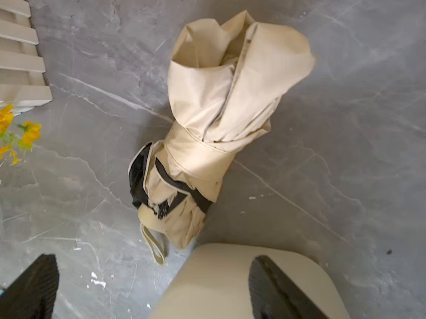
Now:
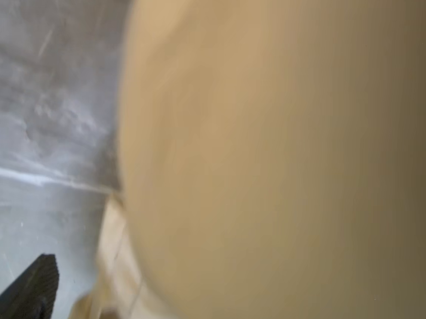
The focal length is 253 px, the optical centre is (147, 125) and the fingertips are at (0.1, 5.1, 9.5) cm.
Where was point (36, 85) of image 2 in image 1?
[150, 62]
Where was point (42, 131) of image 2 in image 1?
[146, 83]
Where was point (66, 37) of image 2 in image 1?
[169, 45]
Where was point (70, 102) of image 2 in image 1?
[163, 73]
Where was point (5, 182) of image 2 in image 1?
[120, 104]
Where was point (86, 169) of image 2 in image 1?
[160, 105]
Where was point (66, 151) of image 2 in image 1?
[154, 95]
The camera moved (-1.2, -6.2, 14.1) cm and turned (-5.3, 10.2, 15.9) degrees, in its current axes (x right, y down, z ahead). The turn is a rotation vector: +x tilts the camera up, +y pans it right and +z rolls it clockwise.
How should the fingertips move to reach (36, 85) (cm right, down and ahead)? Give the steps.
Match in image 1: (150, 62)
Lens distortion: small
With the camera's turn undone = (150, 62) rotated by (5.3, -10.2, -15.9) degrees = (83, 43)
Shift in x = 83 - 36 = 47 px
Pixels from centre = 83 - 147 = -64 px
Depth = (focal length × move right - pixels from centre × move ahead) / shift = (253 × (-1.2) - (-64) × 14.1) / 47 = (-303.6 - (-902.4)) / 47 = 598.8 / 47 = 12.7 cm
Right of the camera = (x - centre x) × depth / focal length = (36 - 147) × 12.7 / 253 = -5.6 cm
Down from the camera = (y - centre y) × depth / focal length = (85 - 125) × 12.7 / 253 = -2.0 cm
Offset = (right, down, depth) - fingertips = (-5.6, -2.0, 12.7) - (0.1, 5.1, 9.5) = (-5.7, -7.1, 3.2) cm
Between the fingers? no
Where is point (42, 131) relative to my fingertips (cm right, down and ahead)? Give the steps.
Match in image 1: (146, 83)
Lens distortion: small, but non-square pixels can throw off triangulation
Depth ≈ 12.8 cm
Right of the camera = (x - centre x) × depth / focal length = (42 - 147) × 12.8 / 253 = -5.3 cm
Down from the camera = (y - centre y) × depth / focal length = (131 - 125) × 12.8 / 253 = 0.3 cm
Offset = (right, down, depth) - fingertips = (-5.3, 0.3, 12.8) - (0.1, 5.1, 9.5) = (-5.4, -4.8, 3.3) cm
Between the fingers? no
